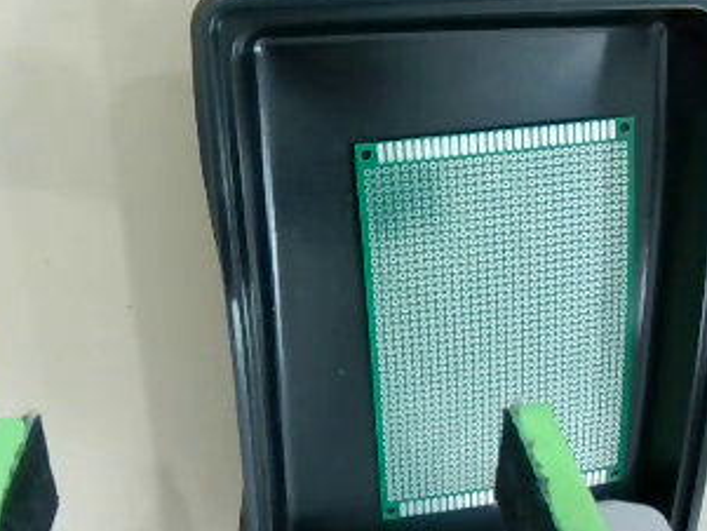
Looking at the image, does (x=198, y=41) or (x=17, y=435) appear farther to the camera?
(x=198, y=41)

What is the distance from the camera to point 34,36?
0.657 feet

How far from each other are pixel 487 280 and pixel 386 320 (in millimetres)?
30

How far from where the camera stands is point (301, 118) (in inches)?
8.42

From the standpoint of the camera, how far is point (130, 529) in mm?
254

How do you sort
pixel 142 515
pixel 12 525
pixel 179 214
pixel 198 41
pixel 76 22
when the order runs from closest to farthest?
pixel 12 525 → pixel 198 41 → pixel 76 22 → pixel 179 214 → pixel 142 515

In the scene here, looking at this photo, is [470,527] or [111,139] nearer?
[111,139]

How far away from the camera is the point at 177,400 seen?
24.0 cm

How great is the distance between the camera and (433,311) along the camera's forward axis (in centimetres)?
23.7

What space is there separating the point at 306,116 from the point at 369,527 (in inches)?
5.13

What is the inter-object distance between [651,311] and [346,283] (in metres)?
0.092

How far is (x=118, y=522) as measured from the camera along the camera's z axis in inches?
9.95

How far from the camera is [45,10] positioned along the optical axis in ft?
0.651

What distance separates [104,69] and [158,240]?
4.8 centimetres

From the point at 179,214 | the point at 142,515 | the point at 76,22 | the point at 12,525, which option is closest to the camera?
the point at 12,525

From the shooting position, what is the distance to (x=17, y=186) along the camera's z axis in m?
0.213

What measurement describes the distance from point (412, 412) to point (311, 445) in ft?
0.102

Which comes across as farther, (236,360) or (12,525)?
(236,360)

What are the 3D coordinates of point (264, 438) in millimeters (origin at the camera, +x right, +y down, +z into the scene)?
(-23, 45, 219)

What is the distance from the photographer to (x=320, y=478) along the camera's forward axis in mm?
252

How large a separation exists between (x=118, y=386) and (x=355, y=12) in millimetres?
125

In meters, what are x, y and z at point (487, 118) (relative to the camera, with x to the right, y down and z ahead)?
(0.036, -0.038, 0.220)

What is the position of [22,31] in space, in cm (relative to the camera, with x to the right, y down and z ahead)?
(-8.4, -5.9, 19.9)
